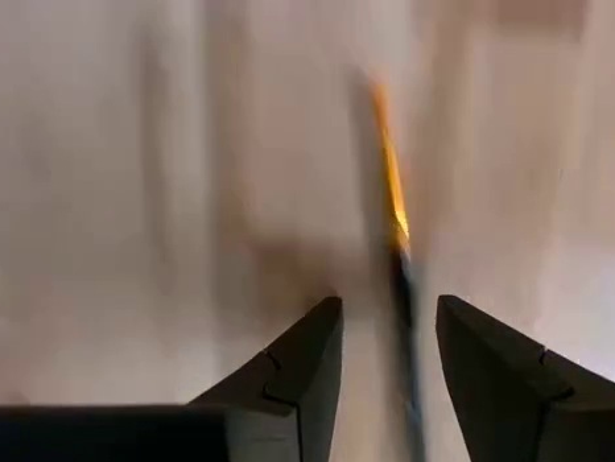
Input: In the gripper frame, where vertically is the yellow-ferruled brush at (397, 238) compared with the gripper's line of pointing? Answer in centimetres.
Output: up 1.8
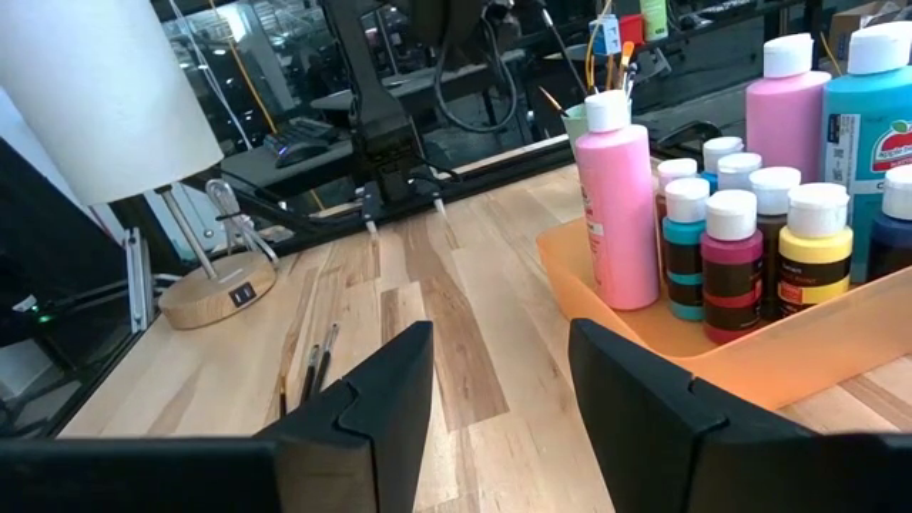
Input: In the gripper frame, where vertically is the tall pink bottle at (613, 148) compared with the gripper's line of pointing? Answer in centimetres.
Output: up 1.6
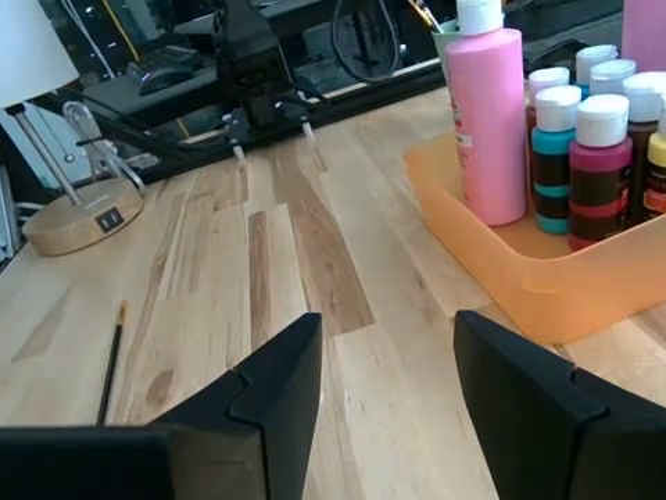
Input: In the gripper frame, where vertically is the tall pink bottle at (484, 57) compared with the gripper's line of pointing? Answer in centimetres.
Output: up 7.1
